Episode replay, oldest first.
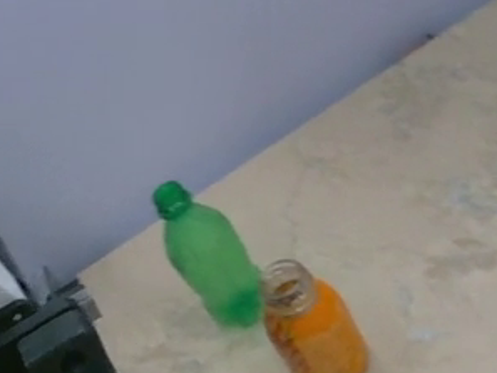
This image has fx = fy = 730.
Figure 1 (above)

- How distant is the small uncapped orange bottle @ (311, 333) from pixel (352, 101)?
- Around 15.0 in, point to point.
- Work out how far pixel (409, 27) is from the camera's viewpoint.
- The camera is 34.4 in from pixel (409, 27).
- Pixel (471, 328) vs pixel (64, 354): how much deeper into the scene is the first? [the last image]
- Depth difference is 14.5 in.
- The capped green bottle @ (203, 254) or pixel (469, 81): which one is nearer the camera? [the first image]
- The capped green bottle @ (203, 254).
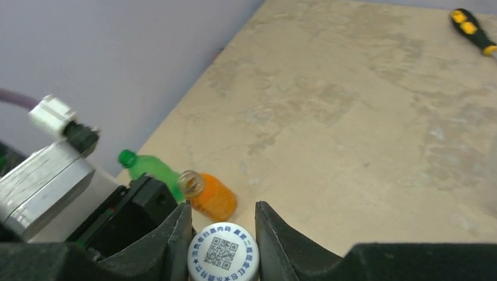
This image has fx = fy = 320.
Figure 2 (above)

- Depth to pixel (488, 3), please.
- It's roughly 21.3 in from the lens.
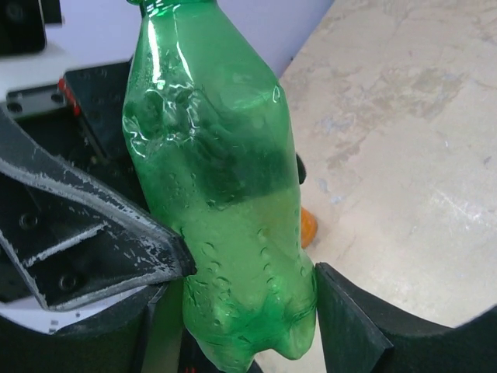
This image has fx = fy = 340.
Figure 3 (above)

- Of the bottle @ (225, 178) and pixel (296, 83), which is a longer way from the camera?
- Pixel (296, 83).
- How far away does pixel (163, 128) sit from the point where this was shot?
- Maybe 4.2 in.
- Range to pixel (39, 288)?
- Its depth is about 5.3 in.
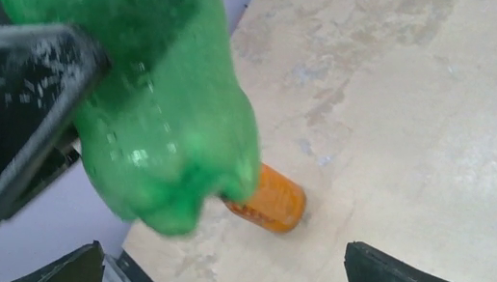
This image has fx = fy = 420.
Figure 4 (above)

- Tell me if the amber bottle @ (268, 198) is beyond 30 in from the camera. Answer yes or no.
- no
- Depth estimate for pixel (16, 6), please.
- Roughly 4.2 in.
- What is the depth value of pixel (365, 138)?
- Its depth is about 18.3 in.
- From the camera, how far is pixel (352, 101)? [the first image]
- I'd say 33.2 in.
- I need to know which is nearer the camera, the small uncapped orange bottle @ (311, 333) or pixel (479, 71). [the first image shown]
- That would be the small uncapped orange bottle @ (311, 333).
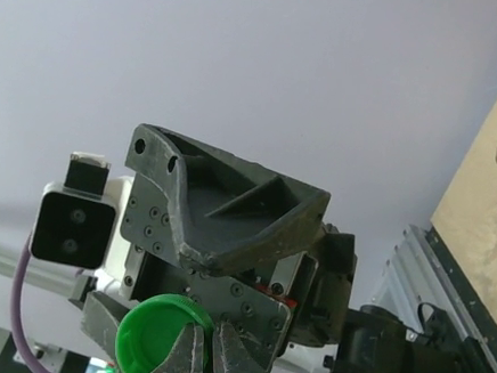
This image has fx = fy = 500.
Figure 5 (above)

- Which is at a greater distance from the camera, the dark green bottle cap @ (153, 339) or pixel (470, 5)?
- Pixel (470, 5) sits farther back.
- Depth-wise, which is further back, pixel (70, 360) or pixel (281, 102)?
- Pixel (70, 360), it's more distant.
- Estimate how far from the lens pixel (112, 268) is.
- I'd estimate 10.9 in.
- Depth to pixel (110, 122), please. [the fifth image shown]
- It's about 29.8 in away.
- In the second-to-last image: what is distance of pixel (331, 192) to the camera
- Approximately 18.3 in.
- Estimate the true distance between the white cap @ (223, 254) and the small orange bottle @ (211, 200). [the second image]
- Roughly 16.6 in.
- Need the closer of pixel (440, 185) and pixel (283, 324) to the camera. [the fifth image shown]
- I'd say pixel (283, 324).
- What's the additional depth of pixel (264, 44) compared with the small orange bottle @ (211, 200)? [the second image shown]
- That's about 10.1 in.
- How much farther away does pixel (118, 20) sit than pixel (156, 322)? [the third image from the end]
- Estimated 19.7 in.
